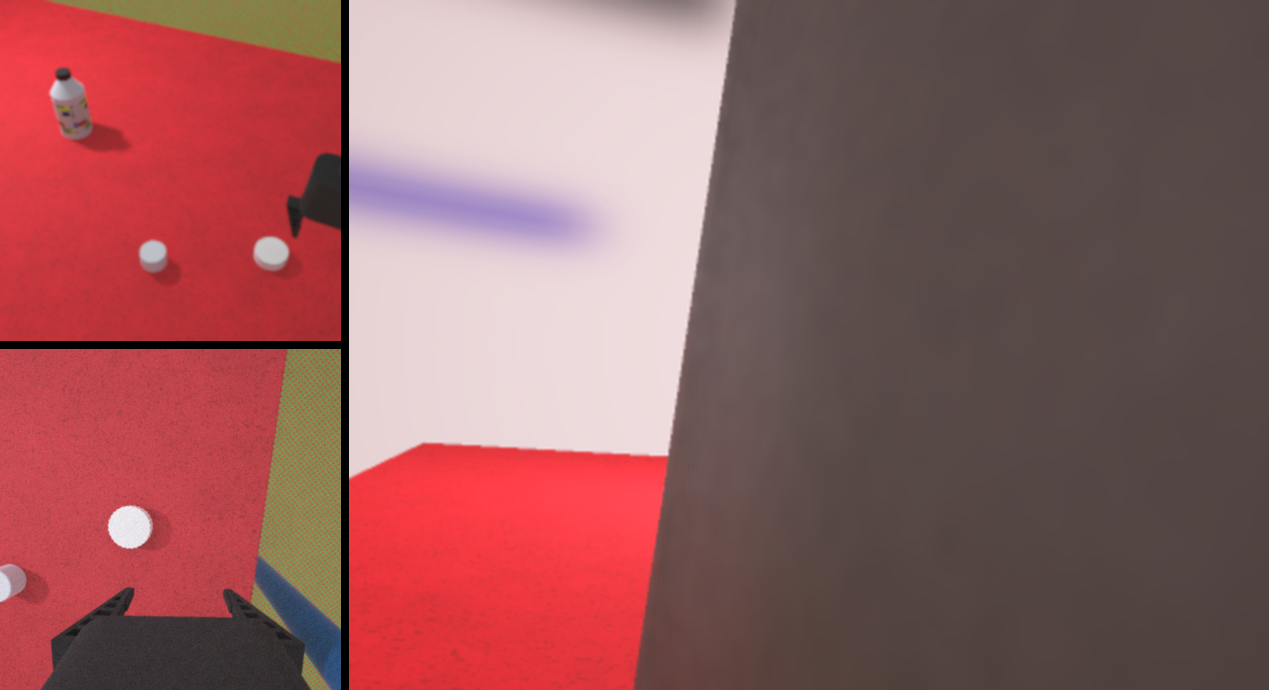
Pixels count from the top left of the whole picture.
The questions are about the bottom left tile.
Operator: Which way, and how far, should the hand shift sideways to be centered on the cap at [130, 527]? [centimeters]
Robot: My estimate is 5.8 centimeters left.
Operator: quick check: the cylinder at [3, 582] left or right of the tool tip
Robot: Left, as far as I can tell.
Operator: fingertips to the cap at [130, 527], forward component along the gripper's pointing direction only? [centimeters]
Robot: Approximately 9.8 centimeters.
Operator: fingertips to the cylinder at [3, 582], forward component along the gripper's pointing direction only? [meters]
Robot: About 0.095 meters.
